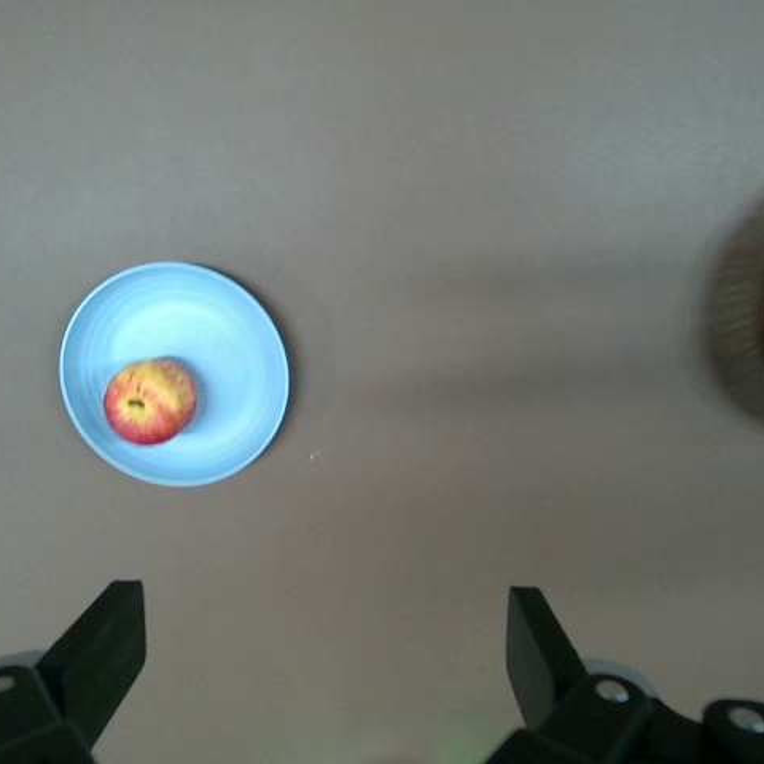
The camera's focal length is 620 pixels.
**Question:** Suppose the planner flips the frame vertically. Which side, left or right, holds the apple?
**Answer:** Left

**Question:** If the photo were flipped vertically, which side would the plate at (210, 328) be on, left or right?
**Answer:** Left

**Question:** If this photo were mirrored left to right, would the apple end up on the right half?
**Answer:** Yes

